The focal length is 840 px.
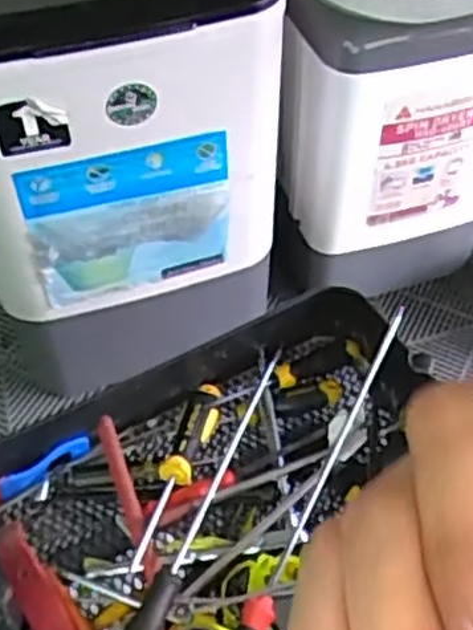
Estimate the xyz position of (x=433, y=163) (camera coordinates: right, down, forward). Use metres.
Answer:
(0.352, -0.270, 1.470)

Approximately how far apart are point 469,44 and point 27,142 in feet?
2.243

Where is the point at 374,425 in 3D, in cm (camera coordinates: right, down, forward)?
(13.6, 10.7, 82.9)

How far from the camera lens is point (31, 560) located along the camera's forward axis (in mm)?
718

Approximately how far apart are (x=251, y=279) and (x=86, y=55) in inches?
23.82

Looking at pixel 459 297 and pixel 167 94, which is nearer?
pixel 167 94

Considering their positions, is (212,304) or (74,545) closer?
(74,545)

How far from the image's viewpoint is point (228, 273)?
4.802 ft

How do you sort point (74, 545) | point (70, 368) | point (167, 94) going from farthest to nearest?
1. point (70, 368)
2. point (167, 94)
3. point (74, 545)

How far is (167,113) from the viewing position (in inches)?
44.78

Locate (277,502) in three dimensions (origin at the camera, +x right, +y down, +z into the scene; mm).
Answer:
(39, 174, 797)

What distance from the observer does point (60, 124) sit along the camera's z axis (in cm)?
109.5

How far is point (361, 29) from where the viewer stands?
1257 millimetres

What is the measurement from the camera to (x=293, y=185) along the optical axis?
1.496 m

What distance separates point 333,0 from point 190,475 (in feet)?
2.736

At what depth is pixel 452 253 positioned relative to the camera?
68.22 inches

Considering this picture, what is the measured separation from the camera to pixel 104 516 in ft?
2.590

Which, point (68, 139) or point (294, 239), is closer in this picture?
point (68, 139)

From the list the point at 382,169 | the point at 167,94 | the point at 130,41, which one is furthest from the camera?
the point at 382,169

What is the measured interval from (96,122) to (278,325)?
0.441 metres

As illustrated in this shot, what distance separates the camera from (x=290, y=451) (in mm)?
801

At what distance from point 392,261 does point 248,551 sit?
3.364 feet

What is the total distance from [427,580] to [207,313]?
1.388 metres
